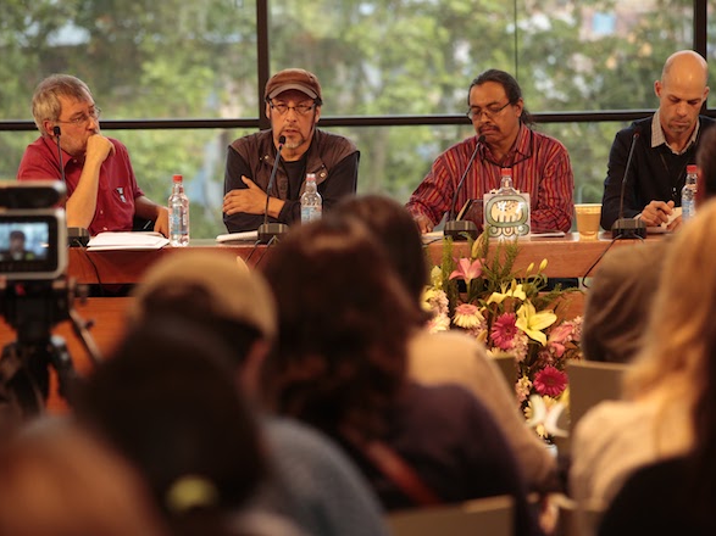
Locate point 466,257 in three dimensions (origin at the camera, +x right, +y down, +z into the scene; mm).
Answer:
(350, -33, 6633)

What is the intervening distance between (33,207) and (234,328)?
5.82 ft

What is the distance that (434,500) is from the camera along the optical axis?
9.22 feet

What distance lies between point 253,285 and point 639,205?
6.02 m

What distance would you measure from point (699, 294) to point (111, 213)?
5.58m

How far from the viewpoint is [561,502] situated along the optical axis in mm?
3098

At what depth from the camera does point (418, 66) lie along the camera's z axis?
1036 centimetres

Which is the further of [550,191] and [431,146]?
[431,146]

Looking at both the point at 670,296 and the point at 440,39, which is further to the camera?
the point at 440,39

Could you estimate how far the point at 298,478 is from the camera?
7.32 feet

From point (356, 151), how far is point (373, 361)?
521cm

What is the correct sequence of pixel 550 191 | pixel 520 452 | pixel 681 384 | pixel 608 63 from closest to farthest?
pixel 681 384 < pixel 520 452 < pixel 550 191 < pixel 608 63

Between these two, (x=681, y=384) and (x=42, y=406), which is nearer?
(x=681, y=384)

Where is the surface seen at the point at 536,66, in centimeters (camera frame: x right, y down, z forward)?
(89, -101, 1028)

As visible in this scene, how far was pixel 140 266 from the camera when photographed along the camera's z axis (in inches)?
265

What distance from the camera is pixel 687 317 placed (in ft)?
8.94

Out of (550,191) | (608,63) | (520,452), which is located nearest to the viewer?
(520,452)

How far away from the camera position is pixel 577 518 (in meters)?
2.88

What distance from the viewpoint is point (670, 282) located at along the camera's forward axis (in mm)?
2797

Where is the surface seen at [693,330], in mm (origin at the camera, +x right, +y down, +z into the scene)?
(442, 83, 2712)

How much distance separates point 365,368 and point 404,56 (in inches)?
305

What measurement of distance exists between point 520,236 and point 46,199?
312cm

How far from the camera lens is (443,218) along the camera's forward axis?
9.04 m
